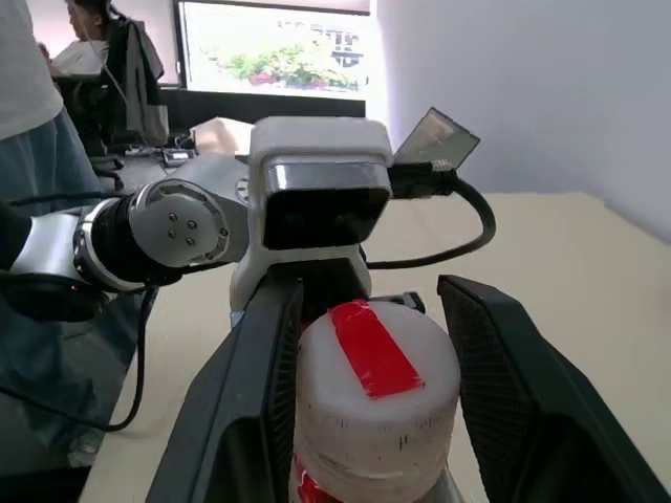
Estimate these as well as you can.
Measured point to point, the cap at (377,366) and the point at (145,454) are 29.4 centimetres apart.
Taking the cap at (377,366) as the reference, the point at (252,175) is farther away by 4.0 centimetres.
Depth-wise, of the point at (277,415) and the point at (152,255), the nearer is the point at (277,415).
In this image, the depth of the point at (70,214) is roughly 27.5 centimetres.
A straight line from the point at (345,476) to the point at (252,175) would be 8.2 centimetres long.
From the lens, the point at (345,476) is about 8.7 centimetres away.
